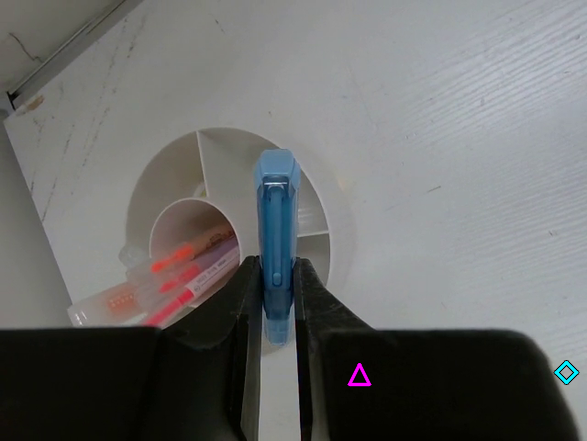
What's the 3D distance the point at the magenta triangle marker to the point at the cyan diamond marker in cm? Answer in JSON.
{"answer_cm": 29.5}
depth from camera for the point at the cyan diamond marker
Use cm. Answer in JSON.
{"answer_cm": 24.6}
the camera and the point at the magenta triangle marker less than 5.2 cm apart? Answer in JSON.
{"answer": true}
